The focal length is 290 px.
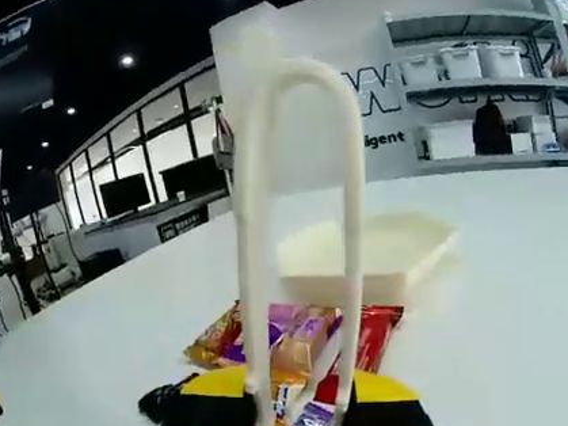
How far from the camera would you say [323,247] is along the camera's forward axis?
14.34 inches

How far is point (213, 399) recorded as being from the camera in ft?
0.23

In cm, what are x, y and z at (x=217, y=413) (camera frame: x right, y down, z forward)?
(-1.9, 5.5, 6.3)

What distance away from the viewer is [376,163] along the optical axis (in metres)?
2.47

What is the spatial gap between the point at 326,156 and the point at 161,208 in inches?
58.91

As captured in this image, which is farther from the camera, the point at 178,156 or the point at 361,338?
the point at 178,156

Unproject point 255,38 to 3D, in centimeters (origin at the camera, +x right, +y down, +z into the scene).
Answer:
(-28.4, -170.4, 239.9)

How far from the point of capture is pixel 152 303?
336 millimetres

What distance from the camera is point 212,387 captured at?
7.9cm

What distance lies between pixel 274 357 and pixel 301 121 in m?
2.58

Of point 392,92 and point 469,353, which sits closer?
point 469,353

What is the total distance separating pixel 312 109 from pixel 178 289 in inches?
95.53

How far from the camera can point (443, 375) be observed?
0.13 m

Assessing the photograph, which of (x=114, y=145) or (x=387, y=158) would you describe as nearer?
(x=387, y=158)

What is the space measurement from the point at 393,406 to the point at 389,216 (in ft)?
1.10

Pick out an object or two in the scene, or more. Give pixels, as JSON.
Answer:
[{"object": "shallow cream container", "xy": [366, 247]}]

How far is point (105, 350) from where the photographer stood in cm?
23.1

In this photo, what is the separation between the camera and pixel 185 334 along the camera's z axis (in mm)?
245
